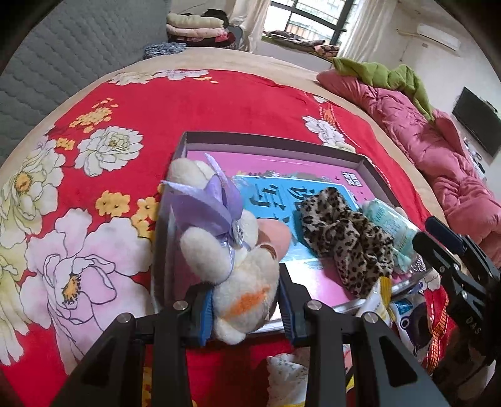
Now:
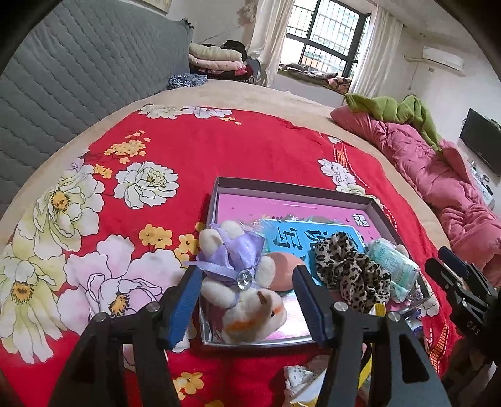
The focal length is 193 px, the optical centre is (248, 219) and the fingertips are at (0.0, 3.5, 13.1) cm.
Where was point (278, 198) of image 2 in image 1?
[256, 153]
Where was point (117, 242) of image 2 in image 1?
[75, 216]
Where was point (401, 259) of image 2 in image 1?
[403, 222]
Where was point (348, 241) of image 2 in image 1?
[340, 198]
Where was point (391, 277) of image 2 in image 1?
[394, 243]
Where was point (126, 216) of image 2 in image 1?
[85, 186]
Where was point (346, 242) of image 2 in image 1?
[338, 199]
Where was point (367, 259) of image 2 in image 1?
[365, 220]
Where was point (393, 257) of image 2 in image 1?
[394, 219]
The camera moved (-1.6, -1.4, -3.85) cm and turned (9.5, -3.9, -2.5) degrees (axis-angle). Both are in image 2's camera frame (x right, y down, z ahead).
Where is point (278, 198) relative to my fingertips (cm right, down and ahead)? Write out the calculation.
Match in image 1: (256, 153)
Lens distortion: too large to triangulate
Depth by eye ≈ 30.5 cm
Right of the camera ≈ 4.9 cm
Down from the camera ≈ -3.3 cm
Offset = (right, down, depth) - fingertips = (4.9, -3.3, 30.5) - (0.0, 3.5, 13.1) = (4.9, -6.8, 17.4) cm
Between the fingers? no
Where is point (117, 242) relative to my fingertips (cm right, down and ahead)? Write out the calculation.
Match in image 1: (75, 216)
Lens distortion: too large to triangulate
Depth by eye ≈ 18.8 cm
Right of the camera ≈ -15.5 cm
Down from the camera ≈ 2.8 cm
Offset = (right, down, depth) - fingertips = (-15.5, 2.8, 18.8) - (0.0, 3.5, 13.1) = (-15.5, -0.7, 5.7) cm
Between the fingers? no
